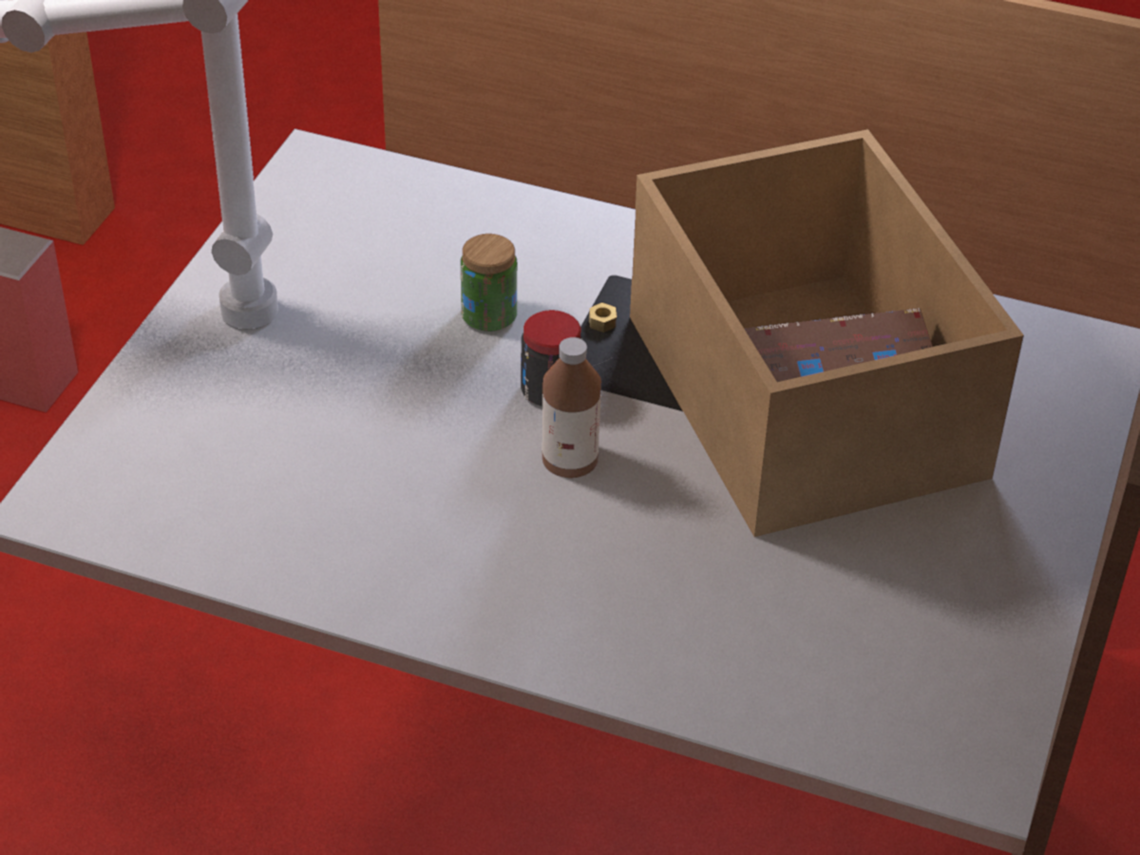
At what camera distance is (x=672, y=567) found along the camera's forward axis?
2365mm

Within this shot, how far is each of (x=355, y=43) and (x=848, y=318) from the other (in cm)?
256.3

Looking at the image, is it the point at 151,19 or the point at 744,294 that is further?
the point at 744,294

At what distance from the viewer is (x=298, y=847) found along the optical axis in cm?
322.2

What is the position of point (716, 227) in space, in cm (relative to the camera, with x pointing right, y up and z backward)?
(17.9, 24.4, -260.2)

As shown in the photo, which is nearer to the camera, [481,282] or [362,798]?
[481,282]

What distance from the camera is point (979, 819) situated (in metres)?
2.125

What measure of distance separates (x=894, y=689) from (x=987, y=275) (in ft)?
3.347

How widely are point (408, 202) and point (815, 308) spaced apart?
56.2 centimetres

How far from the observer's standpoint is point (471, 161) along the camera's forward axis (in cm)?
329.6

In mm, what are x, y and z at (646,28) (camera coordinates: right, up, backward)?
(108, 565, -3021)

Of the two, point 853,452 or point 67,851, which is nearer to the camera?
point 853,452

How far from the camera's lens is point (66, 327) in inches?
153.13

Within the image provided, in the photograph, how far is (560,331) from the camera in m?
2.498

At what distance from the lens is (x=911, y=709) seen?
222.6 centimetres

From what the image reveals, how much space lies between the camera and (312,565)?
2.357 m

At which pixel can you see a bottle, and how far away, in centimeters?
[571,412], 239.2 centimeters

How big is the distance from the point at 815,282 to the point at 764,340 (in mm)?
292
